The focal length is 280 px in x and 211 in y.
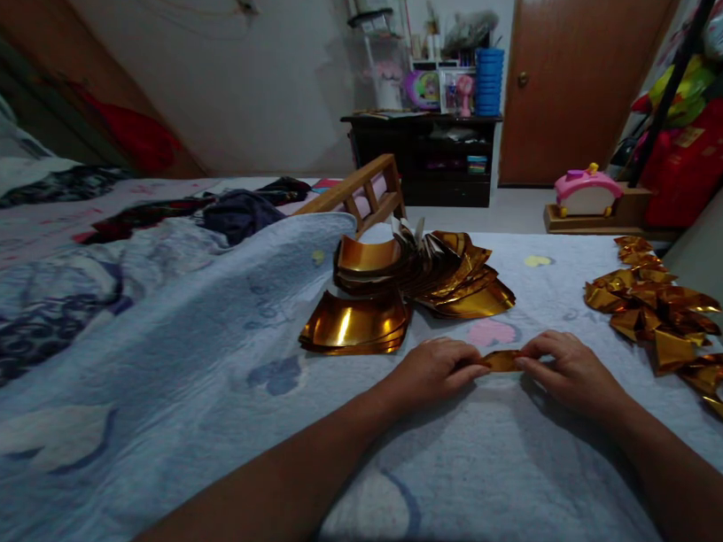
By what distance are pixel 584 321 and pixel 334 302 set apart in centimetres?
37.4

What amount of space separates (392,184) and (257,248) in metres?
0.766

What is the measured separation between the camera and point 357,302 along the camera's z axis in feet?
1.409

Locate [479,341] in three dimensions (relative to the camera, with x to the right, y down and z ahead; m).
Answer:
(0.158, 0.131, 0.350)

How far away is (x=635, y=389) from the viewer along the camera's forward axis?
0.747ft

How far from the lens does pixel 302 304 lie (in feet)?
2.056

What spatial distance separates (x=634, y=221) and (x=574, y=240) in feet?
2.448

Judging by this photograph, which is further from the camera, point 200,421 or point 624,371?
point 200,421

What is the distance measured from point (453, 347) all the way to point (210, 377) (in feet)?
1.115

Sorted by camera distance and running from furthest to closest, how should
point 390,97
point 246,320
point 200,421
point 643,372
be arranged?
point 390,97 → point 246,320 → point 200,421 → point 643,372

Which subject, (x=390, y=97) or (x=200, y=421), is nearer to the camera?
(x=200, y=421)

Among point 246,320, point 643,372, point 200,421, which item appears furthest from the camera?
point 246,320

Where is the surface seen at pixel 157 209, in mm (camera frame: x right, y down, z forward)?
(-518, -220, 1015)

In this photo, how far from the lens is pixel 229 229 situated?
651 mm

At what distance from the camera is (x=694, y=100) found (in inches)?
32.74

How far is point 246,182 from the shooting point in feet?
4.488

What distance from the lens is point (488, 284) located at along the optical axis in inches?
16.42

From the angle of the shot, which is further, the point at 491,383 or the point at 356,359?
the point at 356,359

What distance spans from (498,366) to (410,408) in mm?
115

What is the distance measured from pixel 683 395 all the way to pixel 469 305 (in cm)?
30.1

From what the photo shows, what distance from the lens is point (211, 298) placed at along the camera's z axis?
0.468 meters

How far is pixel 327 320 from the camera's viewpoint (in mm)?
406

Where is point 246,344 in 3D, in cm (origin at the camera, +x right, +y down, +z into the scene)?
(-16.3, 15.1, 50.7)
